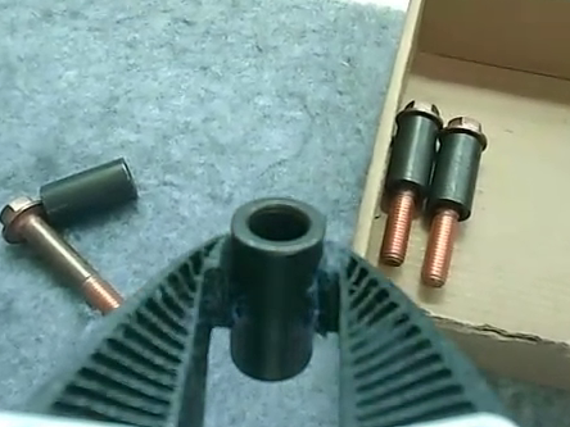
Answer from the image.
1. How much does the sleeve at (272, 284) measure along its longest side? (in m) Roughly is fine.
around 0.04m
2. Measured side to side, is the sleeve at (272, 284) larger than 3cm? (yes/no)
no
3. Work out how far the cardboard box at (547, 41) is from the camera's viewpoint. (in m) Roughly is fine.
The depth is 0.27m.
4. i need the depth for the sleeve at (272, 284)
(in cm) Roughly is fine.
That's 11cm.
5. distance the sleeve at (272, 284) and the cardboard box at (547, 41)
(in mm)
My estimate is 214mm.
